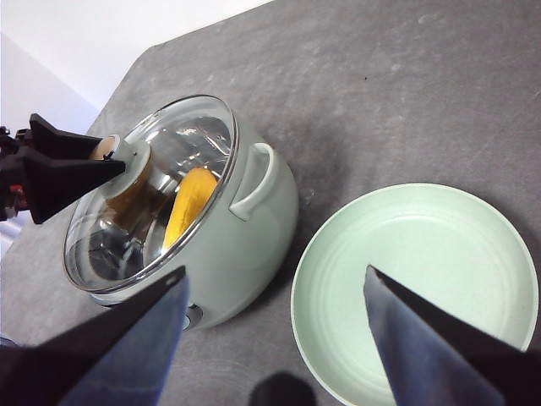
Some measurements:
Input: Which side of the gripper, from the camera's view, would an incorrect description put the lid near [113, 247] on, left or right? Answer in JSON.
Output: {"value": "right"}
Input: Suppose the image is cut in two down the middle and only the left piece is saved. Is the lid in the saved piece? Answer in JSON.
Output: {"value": "yes"}
